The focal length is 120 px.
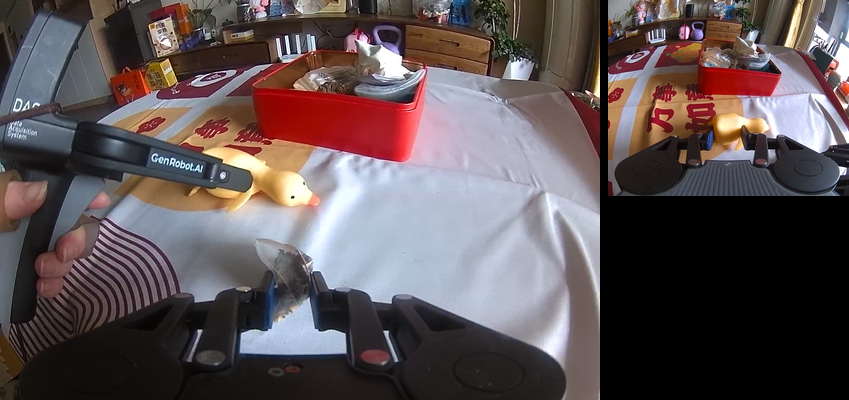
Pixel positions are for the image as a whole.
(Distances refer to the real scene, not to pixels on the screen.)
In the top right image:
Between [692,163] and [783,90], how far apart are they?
1.007 ft

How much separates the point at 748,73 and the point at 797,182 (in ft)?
0.641

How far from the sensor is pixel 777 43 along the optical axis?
156.4 centimetres

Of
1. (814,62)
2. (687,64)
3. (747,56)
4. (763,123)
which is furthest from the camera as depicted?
(814,62)

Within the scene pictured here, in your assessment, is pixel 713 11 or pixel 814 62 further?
pixel 713 11

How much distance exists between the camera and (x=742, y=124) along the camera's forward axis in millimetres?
143

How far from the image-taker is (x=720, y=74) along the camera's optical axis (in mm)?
204

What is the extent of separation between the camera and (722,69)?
199 mm

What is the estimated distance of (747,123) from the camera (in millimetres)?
152

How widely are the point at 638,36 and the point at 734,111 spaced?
1.673 m

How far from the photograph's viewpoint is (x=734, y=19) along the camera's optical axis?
1.516 meters

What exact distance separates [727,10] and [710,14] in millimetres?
264

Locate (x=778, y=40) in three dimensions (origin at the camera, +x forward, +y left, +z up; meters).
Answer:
(1.527, -0.789, 0.896)

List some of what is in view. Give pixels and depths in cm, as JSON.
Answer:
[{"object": "soft yellow duck toy", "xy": [728, 127], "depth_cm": 13.4}, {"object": "purple kettlebell", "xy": [697, 31], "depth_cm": 130.1}, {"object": "open red tin", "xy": [736, 81], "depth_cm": 22.1}, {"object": "white cloth", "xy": [744, 45], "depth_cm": 26.8}, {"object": "wooden sideboard", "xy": [724, 28], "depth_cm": 135.5}]

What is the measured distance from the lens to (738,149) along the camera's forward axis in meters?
0.155

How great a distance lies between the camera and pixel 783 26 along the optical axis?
1350 mm

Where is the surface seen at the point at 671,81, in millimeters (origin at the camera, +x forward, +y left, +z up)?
(244, 133, 39)

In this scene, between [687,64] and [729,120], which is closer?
[729,120]
